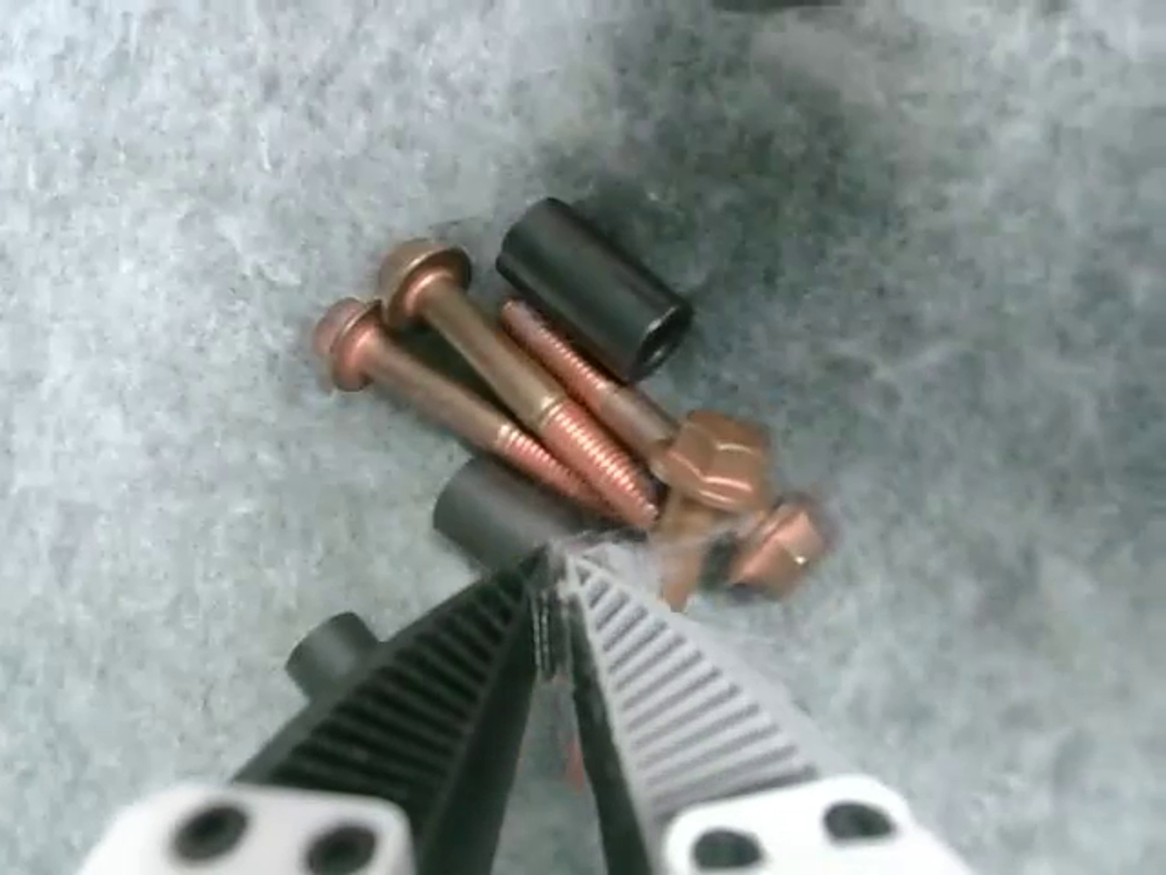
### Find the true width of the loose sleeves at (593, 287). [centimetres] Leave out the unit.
1.7

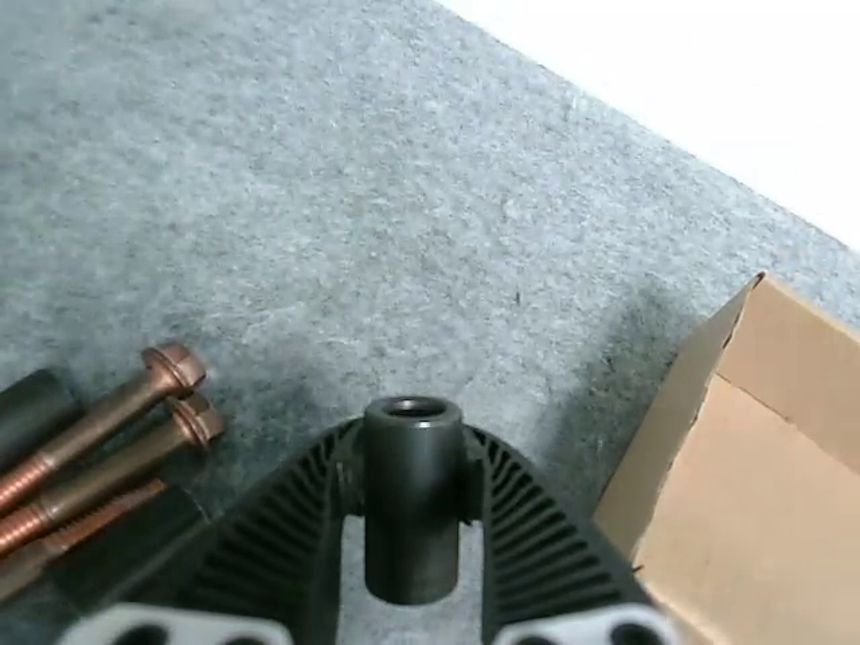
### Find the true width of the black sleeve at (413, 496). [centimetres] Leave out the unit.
1.9

